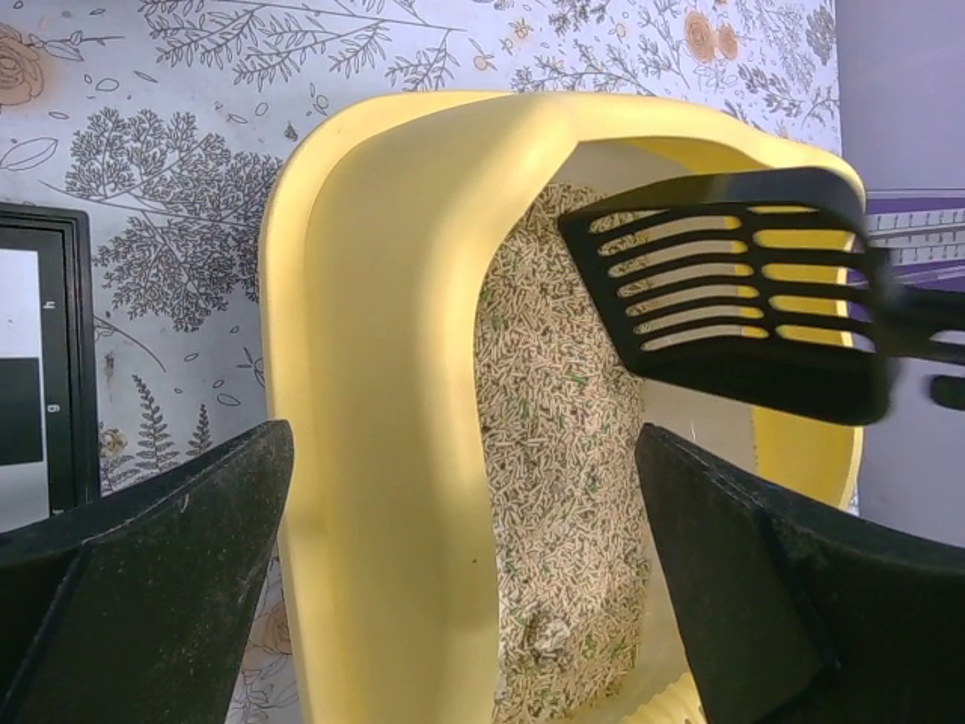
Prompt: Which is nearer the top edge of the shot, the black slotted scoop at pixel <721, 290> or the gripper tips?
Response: the black slotted scoop at pixel <721, 290>

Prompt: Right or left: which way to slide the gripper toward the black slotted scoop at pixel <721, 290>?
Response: right

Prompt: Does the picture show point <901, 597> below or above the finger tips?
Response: below

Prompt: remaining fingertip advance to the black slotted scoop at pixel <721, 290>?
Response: 3.4 inches

